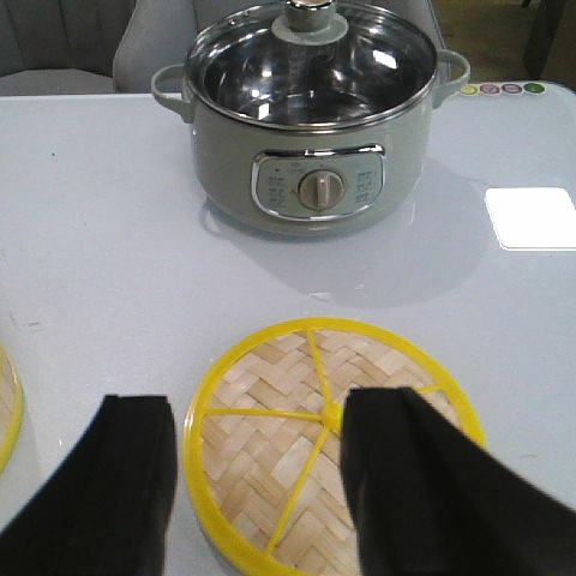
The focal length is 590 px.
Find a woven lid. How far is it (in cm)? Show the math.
Position in the image: (262, 441)
Edge pixels: (215, 544), (407, 342)
Size in the image = √((407 − 215)² + (544 − 342)²) = 279 px
Actual size ≈ 21.9 cm
Distance from the camera = focal length × actual size / size in the image = 590 × 21.9 / 279 = 46.3 cm
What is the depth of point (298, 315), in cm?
54.6
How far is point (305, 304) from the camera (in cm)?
55.4
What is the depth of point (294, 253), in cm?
59.8
